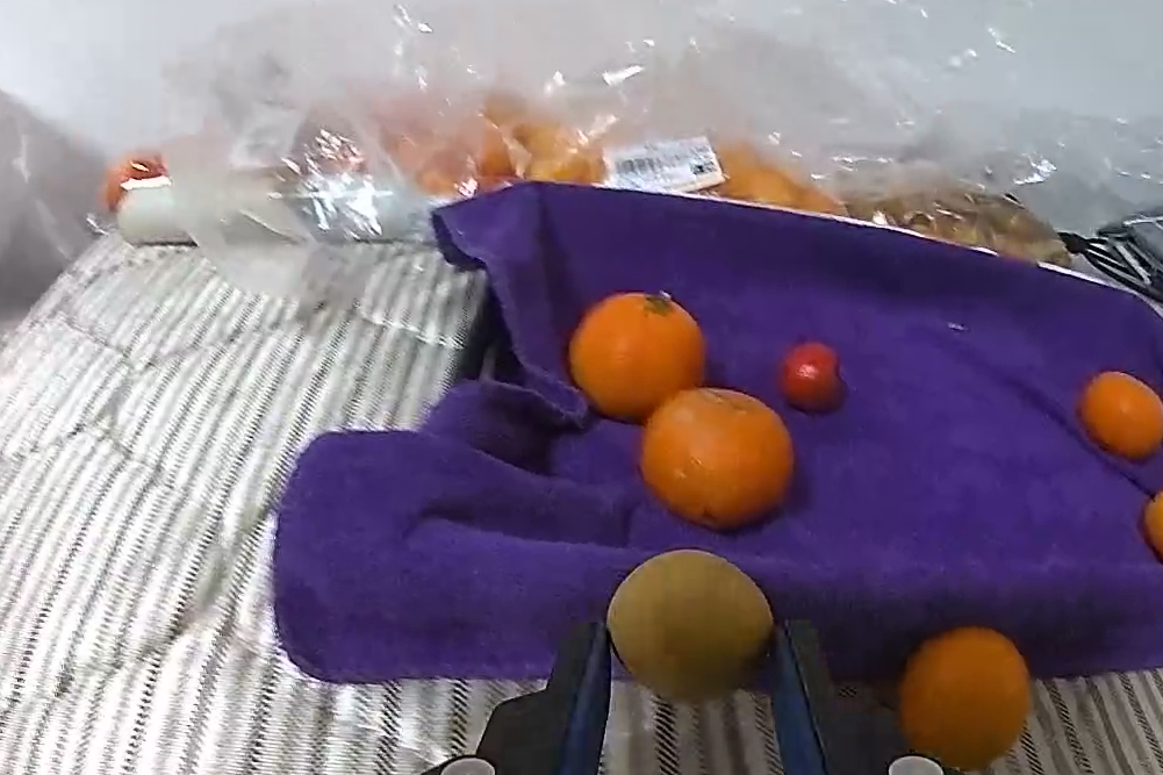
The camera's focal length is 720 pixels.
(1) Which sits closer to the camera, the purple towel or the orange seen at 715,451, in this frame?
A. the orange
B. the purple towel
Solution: A
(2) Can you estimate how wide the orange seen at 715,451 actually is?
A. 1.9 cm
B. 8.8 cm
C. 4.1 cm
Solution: C
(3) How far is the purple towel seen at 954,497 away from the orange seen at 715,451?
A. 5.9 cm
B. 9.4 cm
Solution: B
